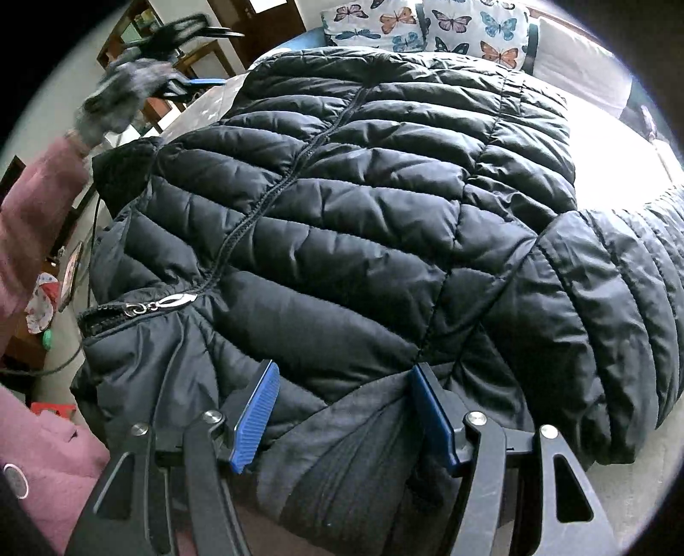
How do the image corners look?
Dark, with rounded vignetting
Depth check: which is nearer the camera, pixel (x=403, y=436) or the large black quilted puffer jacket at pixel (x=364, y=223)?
The nearer one is pixel (x=403, y=436).
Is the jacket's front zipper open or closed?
Closed
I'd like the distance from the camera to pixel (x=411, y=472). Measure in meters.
0.094 m from the camera.
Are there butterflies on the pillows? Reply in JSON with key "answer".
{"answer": "yes"}
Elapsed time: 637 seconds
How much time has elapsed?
637 seconds
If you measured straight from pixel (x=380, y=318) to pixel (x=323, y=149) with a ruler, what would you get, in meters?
Around 0.154 m, point to point.
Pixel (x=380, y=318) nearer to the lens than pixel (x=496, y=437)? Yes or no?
no
